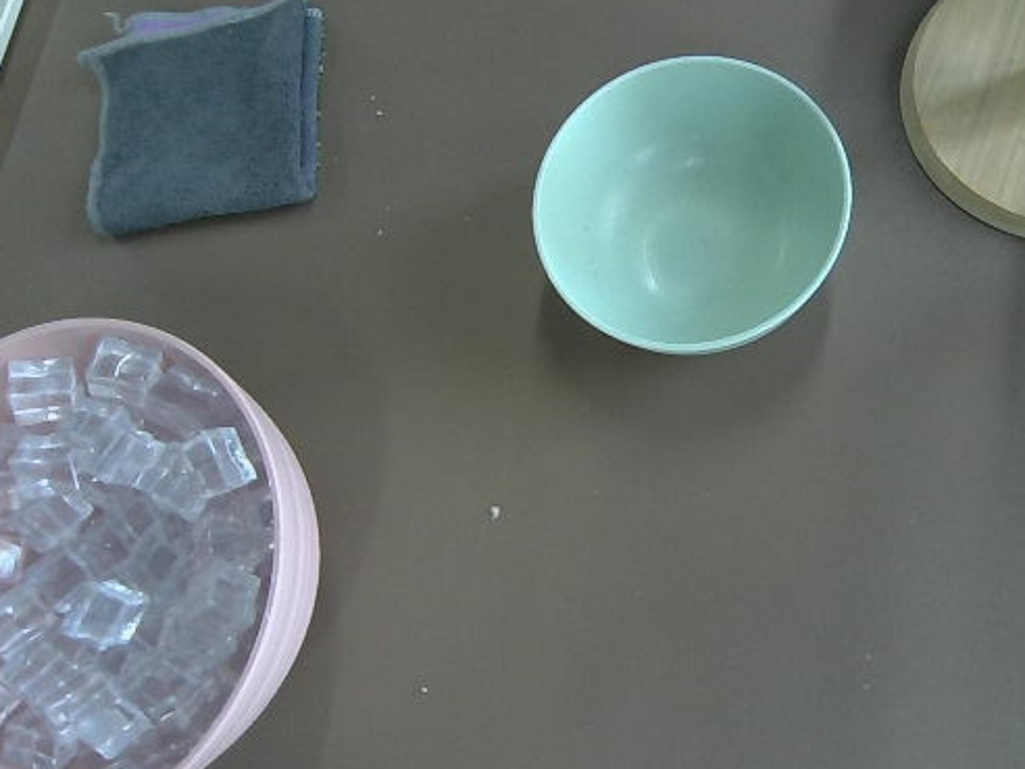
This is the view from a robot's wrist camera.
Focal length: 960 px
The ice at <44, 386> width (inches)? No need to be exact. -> 1 inch
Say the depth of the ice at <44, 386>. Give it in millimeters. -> 403 millimeters
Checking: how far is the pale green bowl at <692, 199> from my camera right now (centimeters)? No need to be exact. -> 45 centimeters
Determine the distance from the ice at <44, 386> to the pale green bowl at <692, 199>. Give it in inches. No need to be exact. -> 11 inches
